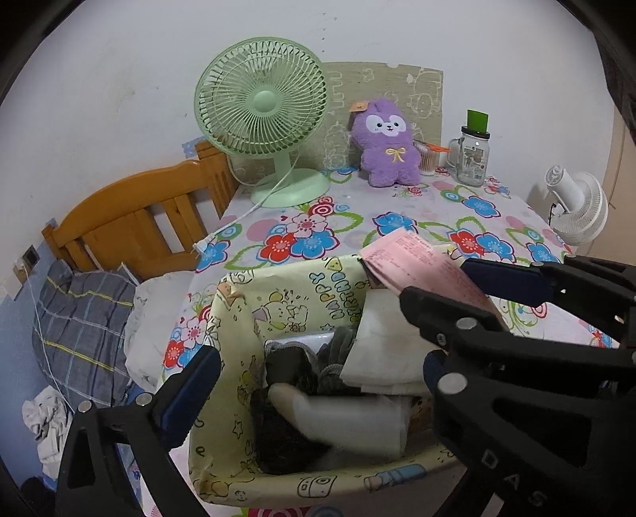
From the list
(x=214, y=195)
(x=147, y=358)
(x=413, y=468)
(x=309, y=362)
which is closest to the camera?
(x=413, y=468)

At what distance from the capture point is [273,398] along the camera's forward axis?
0.155 m

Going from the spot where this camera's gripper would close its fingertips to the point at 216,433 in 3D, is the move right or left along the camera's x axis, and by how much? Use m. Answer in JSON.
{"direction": "left", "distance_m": 0.059}

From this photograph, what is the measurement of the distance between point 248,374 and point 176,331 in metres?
0.153

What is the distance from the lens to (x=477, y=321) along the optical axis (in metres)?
0.070

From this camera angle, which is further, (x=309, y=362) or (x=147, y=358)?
(x=147, y=358)

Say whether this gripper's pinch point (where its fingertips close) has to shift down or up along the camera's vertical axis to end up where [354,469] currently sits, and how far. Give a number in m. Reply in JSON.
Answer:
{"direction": "down", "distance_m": 0.068}

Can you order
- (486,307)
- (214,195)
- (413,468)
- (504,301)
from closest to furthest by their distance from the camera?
(413,468), (486,307), (504,301), (214,195)

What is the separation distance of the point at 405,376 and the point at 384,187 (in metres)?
0.448

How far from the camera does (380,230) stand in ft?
1.215

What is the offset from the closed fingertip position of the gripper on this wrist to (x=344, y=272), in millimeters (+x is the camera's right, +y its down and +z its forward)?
(19, -39, 56)

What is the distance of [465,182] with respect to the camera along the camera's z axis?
480 mm

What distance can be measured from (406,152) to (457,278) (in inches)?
16.99

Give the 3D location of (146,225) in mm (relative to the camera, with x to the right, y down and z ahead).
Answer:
(-536, -163, 604)

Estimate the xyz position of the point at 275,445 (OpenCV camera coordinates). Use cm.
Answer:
(-3.2, 11.9, 14.3)

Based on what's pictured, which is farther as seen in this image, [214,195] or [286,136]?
[214,195]

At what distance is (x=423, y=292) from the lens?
10.1 cm

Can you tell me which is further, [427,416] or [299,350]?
[299,350]

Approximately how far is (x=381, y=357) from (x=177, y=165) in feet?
2.100

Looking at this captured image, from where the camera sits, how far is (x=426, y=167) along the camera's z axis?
1.681 feet

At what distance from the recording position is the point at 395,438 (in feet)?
0.367

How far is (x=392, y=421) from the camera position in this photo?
115 mm

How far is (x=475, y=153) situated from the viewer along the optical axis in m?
0.423

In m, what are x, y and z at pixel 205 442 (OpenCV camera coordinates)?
(-0.061, 0.087, 0.098)

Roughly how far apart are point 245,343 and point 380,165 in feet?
1.421

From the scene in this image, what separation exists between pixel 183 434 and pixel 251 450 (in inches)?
3.88

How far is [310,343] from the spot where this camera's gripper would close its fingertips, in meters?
0.104
